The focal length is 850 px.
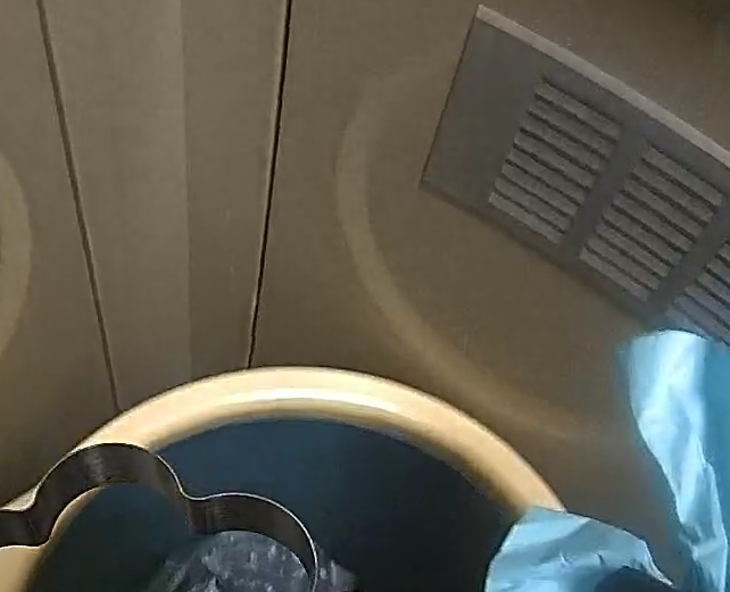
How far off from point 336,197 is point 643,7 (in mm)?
164

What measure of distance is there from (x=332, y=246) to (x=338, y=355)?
86 mm

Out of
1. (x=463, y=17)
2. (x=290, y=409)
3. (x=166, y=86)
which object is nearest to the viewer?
(x=463, y=17)

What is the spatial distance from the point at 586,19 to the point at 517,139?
0.056 m

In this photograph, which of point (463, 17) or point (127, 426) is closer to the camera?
point (463, 17)

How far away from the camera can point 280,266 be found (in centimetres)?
40.4

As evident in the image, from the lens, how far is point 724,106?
222mm

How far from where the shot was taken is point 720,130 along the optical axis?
0.228m

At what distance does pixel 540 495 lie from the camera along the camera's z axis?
0.384 metres

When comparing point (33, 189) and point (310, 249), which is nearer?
point (33, 189)

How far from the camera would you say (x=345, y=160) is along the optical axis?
0.329 meters

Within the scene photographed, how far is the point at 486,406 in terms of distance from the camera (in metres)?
0.403

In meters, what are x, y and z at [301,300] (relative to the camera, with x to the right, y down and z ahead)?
(-0.031, 0.002, 0.419)

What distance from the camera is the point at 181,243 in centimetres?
40.9

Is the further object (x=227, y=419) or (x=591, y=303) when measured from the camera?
(x=227, y=419)

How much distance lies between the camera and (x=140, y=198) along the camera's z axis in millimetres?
345

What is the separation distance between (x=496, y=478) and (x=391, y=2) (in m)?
0.222

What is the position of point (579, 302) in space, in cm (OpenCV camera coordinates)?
(8.1, 0.1, 31.4)

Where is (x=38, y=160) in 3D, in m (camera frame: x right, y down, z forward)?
(-0.106, -0.047, 0.266)

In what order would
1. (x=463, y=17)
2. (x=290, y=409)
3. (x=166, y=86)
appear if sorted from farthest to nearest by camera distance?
(x=290, y=409) → (x=166, y=86) → (x=463, y=17)

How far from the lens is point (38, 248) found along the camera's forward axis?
0.962 feet

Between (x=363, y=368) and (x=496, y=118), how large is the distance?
0.642 ft

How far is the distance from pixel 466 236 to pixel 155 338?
0.637 ft
